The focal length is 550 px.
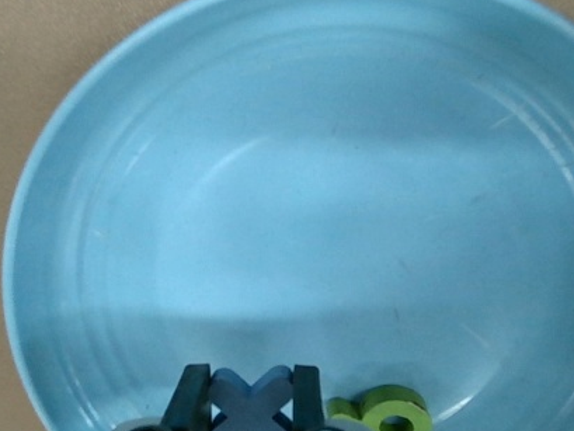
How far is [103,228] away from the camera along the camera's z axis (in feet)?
0.55

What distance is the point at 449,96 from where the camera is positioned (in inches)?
6.04

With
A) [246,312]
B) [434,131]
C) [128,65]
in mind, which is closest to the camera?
[128,65]

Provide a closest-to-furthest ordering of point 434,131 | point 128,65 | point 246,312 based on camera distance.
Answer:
point 128,65 < point 434,131 < point 246,312

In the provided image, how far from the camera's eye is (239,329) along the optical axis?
0.600 ft

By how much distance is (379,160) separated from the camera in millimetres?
162

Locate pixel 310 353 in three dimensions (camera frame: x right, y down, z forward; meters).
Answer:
(0.008, 0.046, 0.184)

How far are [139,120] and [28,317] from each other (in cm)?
6.9

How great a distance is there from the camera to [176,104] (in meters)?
0.16

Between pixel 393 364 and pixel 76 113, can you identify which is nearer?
pixel 76 113

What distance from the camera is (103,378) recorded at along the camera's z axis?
0.601ft

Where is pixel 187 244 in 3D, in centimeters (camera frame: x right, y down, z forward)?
(-3.2, 0.9, 17.4)

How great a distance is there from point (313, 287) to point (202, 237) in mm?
39

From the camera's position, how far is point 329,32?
145 mm

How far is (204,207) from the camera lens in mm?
170

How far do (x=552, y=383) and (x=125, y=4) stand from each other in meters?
0.18

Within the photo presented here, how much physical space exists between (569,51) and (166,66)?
0.334 feet

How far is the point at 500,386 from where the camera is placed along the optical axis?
0.605ft

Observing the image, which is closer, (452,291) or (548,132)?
(548,132)

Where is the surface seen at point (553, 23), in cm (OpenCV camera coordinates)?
(6.2, -4.5, 12.6)

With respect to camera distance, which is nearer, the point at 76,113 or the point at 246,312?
the point at 76,113

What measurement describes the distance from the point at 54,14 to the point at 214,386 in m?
0.12
